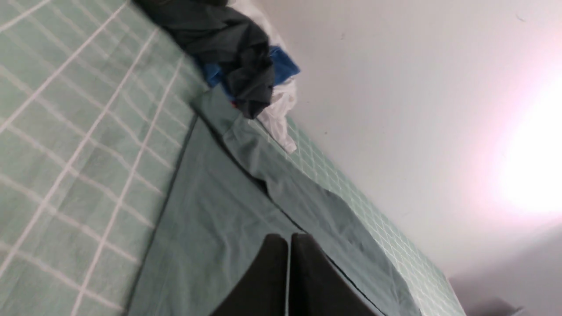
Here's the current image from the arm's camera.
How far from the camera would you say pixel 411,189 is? That's 97.9 centimetres.
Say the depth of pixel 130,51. About 45.2 centimetres from the camera.
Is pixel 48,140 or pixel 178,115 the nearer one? Going with pixel 48,140.
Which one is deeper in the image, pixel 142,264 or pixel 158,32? It's pixel 158,32.
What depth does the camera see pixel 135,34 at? About 48.0 centimetres.
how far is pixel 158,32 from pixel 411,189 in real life That's roughly 69.9 centimetres.
